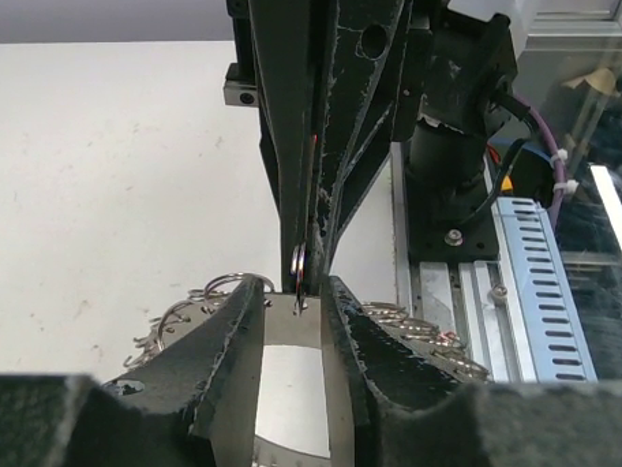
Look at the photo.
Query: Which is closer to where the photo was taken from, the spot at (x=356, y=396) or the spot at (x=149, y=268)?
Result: The spot at (x=356, y=396).
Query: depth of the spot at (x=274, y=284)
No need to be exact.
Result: 410 mm.
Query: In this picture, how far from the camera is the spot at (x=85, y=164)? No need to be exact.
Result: 513 mm.
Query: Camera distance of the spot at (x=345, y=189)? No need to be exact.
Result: 192 mm.
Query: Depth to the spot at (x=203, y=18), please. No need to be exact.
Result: 703 mm.
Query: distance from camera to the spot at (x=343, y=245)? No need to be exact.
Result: 433 mm.
